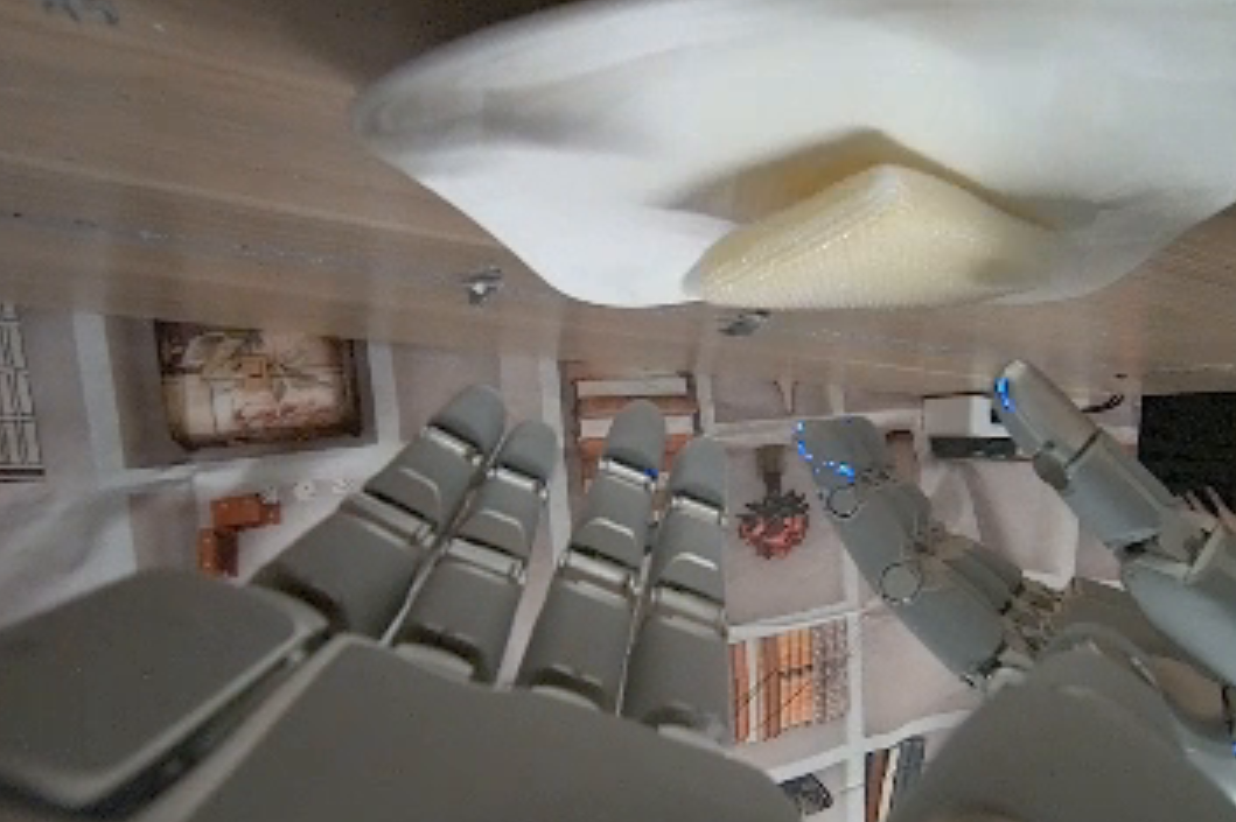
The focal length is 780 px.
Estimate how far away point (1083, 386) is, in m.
0.85
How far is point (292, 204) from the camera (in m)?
0.28
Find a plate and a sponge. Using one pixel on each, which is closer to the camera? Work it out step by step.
Plate: at (926, 43), depth ≈ 13.7 cm
Sponge: at (873, 232), depth ≈ 20.8 cm
Compare the depths: 13.7 < 20.8
Closer: plate
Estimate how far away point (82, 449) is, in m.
0.55
